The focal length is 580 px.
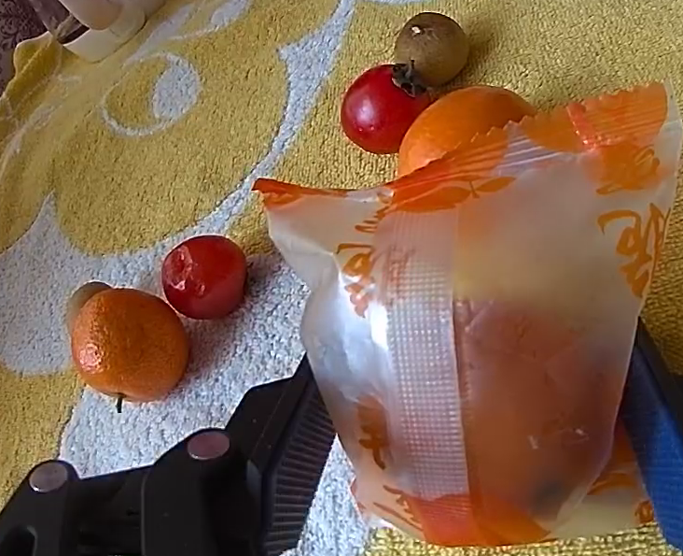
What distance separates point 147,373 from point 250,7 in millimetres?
224

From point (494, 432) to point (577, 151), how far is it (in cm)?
4.6

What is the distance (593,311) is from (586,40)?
5.08 inches

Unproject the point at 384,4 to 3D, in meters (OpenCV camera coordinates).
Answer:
(0.016, -0.125, 0.244)

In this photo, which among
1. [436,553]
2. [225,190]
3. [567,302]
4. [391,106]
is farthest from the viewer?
[225,190]

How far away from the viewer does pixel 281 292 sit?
18.5 cm

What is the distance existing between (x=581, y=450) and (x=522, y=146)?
0.052 meters

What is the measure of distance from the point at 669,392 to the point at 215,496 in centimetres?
7.2

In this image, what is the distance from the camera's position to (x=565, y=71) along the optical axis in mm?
165

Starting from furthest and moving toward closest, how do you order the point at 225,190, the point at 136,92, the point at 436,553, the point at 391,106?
the point at 136,92, the point at 225,190, the point at 391,106, the point at 436,553

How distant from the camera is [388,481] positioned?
0.096 meters

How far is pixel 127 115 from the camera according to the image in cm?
33.2

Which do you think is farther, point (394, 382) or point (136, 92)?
point (136, 92)

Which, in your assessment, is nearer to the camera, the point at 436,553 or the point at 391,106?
the point at 436,553

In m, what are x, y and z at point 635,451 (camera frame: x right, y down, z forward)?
(0.049, 0.032, 0.088)

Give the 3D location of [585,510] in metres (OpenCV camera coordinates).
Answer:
(0.042, 0.045, 0.094)

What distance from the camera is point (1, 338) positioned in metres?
0.287

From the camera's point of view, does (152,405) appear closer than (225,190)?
Yes

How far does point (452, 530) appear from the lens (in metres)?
0.093

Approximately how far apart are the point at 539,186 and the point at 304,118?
0.159 meters

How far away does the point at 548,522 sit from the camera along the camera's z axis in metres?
0.089

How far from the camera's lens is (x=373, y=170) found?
189mm

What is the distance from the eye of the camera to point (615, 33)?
0.162m
